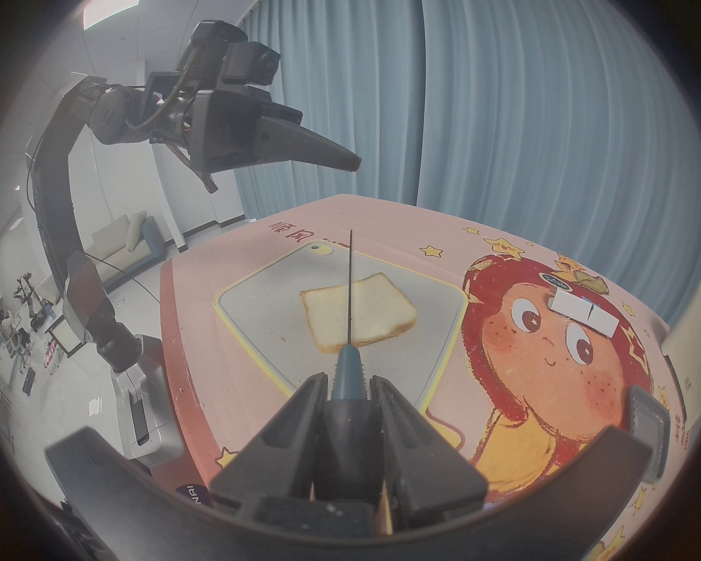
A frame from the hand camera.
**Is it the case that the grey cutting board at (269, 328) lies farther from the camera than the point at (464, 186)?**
No.

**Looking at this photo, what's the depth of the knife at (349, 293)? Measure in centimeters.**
19.9 centimeters.

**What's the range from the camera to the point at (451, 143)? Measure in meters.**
0.689 meters.

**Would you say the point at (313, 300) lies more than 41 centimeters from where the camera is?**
No.

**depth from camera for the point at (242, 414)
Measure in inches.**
4.3 inches.

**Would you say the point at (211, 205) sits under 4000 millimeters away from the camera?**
Yes.

